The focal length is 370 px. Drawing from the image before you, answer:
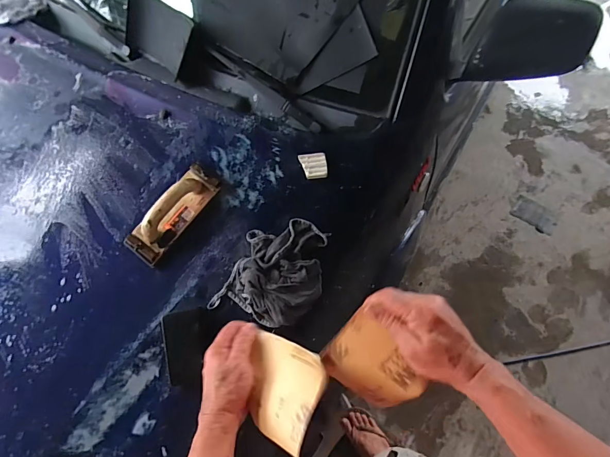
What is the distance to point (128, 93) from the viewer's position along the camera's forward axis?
93.2cm

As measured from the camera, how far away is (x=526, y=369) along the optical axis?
186.5 cm

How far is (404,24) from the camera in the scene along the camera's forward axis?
825mm

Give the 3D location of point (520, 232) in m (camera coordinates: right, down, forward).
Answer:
(1.286, 0.026, 2.239)

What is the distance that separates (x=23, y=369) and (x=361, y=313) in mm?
731

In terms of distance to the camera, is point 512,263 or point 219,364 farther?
point 512,263

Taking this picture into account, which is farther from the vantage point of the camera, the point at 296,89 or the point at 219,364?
the point at 296,89

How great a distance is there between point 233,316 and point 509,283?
1877 millimetres

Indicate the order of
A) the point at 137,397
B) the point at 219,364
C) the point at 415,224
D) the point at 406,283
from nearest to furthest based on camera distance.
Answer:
the point at 219,364 → the point at 137,397 → the point at 415,224 → the point at 406,283

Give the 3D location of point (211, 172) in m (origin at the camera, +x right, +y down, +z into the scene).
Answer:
(-0.205, -0.123, 0.821)

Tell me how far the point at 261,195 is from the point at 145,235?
0.25 metres

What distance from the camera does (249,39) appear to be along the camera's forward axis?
2.964 ft

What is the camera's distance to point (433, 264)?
2.14m

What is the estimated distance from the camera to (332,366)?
0.47 m

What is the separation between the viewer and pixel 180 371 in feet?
2.33

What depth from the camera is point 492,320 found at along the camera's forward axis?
194.5 centimetres

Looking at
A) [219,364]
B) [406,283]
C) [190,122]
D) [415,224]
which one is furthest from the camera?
[406,283]

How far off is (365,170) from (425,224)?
5.168 ft

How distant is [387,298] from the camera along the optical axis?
41.1cm

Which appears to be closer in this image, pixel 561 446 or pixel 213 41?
pixel 561 446

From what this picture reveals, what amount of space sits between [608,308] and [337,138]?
2.12 metres

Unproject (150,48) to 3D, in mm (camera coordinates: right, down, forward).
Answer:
(-416, -483, 1005)

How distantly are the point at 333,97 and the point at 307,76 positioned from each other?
0.08 meters
